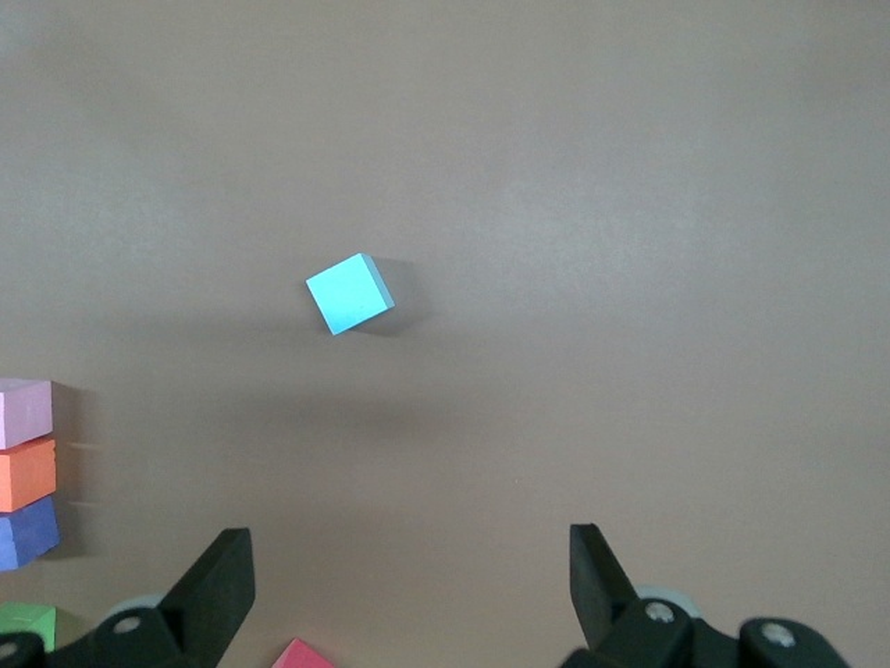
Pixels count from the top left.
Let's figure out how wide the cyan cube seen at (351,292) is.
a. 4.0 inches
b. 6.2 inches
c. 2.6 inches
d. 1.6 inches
c.

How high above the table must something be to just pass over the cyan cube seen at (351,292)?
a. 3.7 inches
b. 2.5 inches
b.

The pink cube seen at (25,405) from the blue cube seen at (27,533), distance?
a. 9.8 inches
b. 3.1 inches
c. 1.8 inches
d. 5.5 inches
d.

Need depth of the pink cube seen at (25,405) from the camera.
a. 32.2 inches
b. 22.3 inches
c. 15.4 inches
b.

